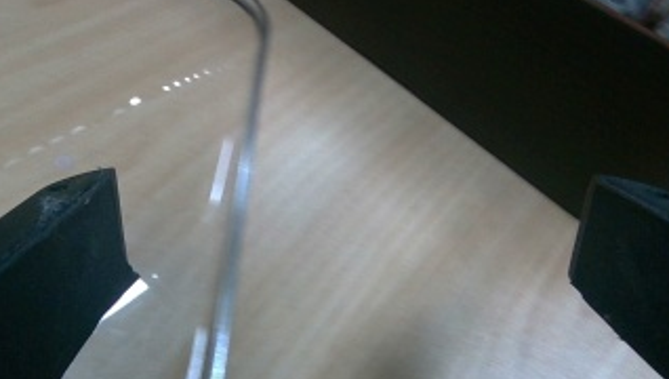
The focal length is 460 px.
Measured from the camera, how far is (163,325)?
121 millimetres

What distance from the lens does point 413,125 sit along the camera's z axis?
172 millimetres

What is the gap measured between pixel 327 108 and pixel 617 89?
91 mm

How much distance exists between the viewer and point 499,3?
0.438ft

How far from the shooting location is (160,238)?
5.25 inches

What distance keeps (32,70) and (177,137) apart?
0.209 feet

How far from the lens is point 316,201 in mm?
149

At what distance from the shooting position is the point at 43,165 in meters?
0.140

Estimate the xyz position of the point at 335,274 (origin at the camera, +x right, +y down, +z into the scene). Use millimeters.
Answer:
(0, 25, 136)

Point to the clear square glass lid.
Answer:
[251,110]

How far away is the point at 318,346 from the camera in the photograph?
0.125 metres

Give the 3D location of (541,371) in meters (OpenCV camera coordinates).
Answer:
(0.057, 0.050, 0.131)

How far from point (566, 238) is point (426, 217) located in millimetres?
47

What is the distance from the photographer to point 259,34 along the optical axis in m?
0.188

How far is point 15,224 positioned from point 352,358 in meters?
0.090

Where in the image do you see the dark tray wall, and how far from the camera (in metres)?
[449, 55], 0.157 metres

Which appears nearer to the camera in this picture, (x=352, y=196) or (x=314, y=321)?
(x=314, y=321)

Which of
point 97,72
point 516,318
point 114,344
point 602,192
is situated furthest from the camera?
point 97,72

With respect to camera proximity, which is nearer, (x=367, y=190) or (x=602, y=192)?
(x=602, y=192)
